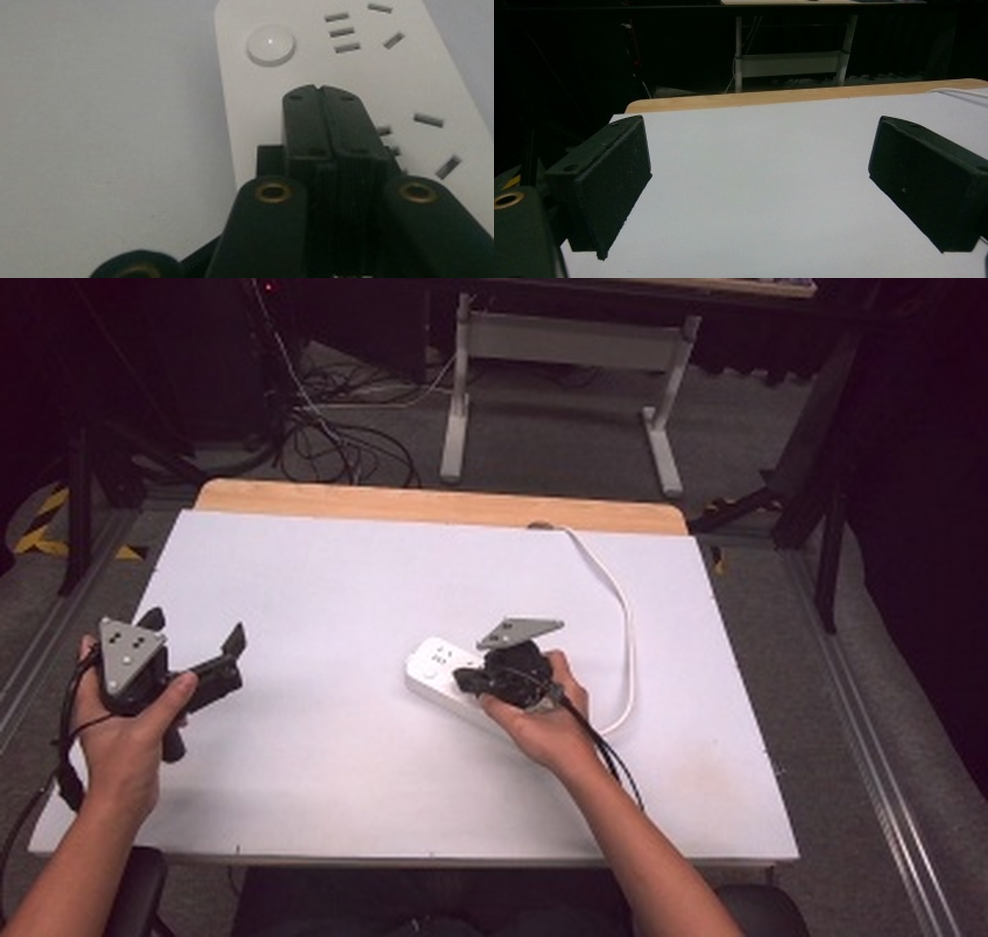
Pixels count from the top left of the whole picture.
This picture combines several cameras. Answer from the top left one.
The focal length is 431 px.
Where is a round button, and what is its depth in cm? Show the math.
Position in the image: (271, 44)
Endpoints: (248, 46), (293, 46)
Size in pixels = 293 - 248 = 45 px
True size ≈ 1.4 cm
Depth = focal length × true size / size in pixels = 431 × 1.4 / 45 = 13.4 cm
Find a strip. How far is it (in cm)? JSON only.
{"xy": [325, 46], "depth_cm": 13.4}
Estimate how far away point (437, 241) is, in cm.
5.9
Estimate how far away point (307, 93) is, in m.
0.10
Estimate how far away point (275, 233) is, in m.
0.06
